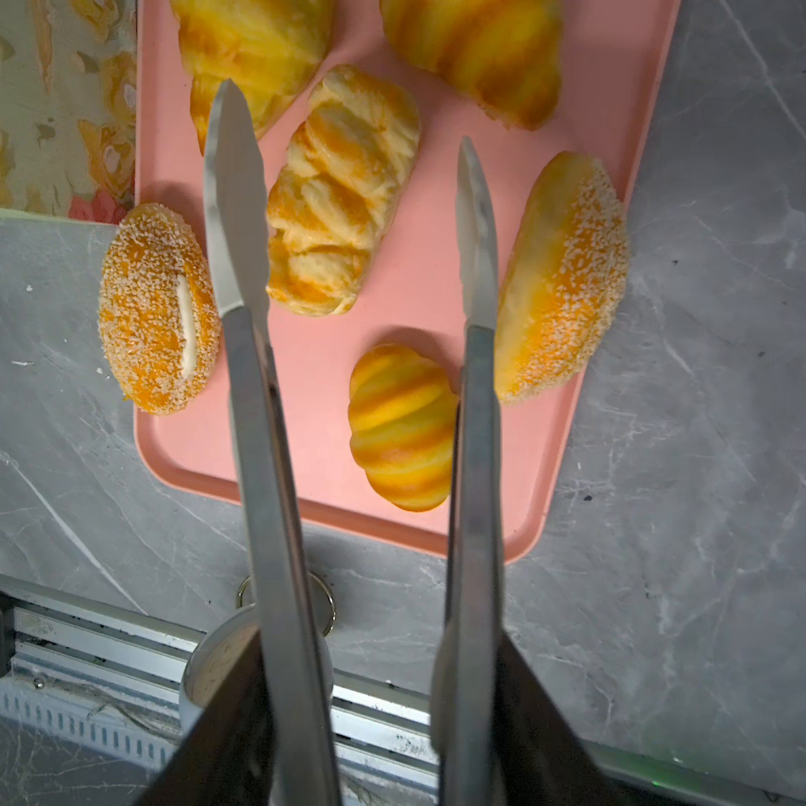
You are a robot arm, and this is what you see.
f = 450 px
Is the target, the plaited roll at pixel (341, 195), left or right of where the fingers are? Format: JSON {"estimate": "left"}
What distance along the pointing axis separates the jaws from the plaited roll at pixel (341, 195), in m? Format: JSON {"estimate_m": 0.169}
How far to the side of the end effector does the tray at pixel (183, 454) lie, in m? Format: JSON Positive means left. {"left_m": 0.130}
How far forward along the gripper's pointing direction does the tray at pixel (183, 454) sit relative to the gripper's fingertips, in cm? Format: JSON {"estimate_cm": 19.9}
